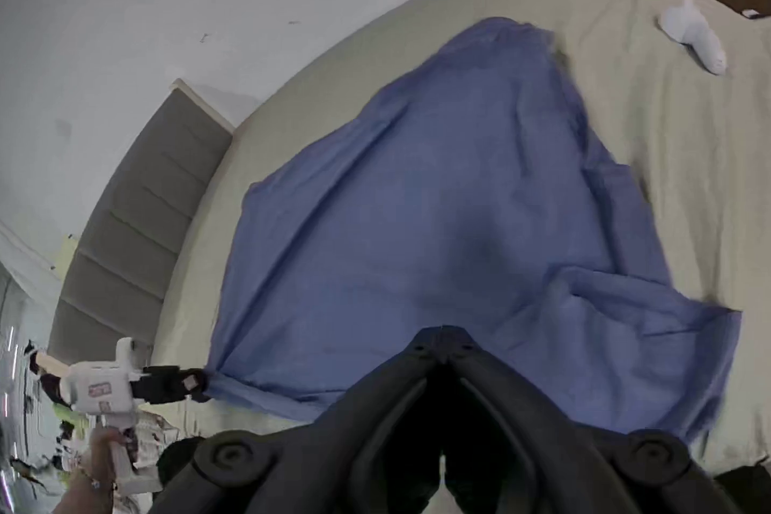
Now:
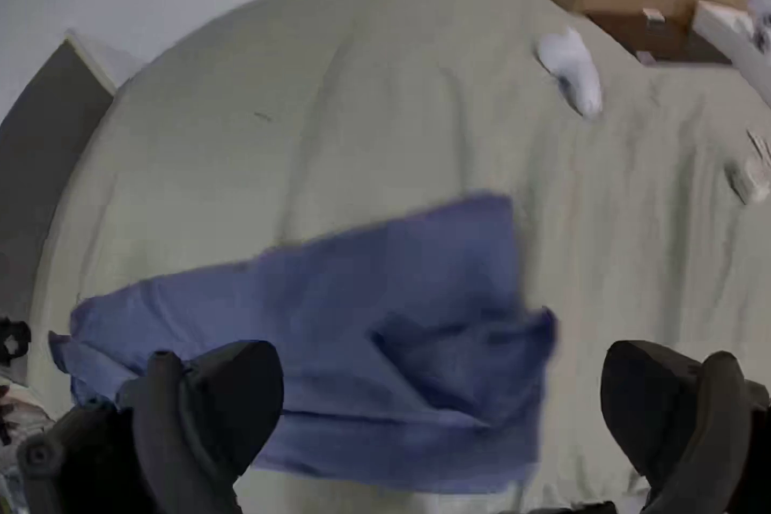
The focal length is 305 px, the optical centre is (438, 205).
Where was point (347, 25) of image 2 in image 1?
[473, 31]
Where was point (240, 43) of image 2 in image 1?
[368, 65]
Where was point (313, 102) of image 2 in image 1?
[466, 99]
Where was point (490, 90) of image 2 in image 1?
[630, 65]
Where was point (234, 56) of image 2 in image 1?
[366, 76]
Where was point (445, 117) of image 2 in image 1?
[597, 94]
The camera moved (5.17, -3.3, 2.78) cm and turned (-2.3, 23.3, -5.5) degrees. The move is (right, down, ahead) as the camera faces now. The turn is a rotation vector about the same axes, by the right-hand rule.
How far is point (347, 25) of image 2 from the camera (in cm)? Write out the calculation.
Match in image 1: (473, 31)
Lens distortion: too large to triangulate
Depth: about 46.3 cm
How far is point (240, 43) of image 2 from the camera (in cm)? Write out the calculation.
Match in image 1: (368, 65)
Lens distortion: too large to triangulate
Depth: about 52.1 cm
